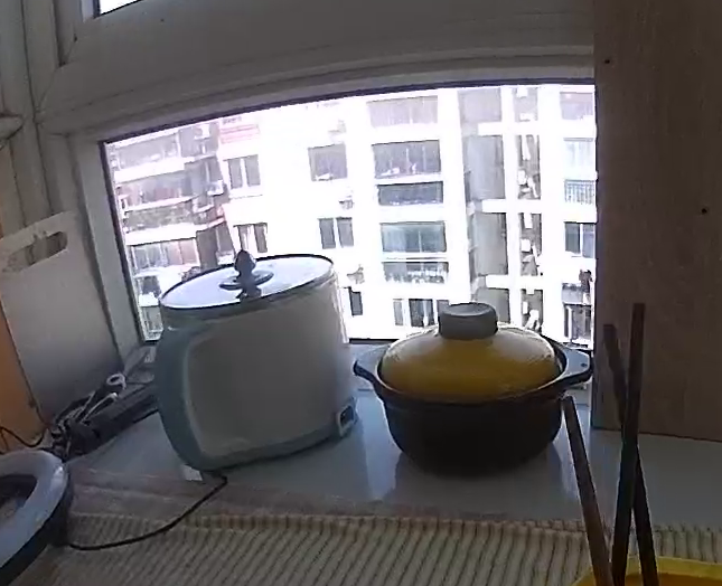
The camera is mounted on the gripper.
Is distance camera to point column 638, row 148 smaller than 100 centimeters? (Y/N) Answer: Y
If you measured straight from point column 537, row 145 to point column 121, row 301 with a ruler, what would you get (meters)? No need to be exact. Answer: approx 0.56 meters
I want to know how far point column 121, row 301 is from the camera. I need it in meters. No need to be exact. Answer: Approximately 0.89 meters.
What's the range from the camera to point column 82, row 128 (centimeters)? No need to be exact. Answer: I'd estimate 79 centimeters.
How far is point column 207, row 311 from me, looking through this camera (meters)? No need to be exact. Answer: Estimated at 0.57 meters.
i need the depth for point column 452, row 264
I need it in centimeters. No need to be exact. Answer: Maybe 73 centimeters.
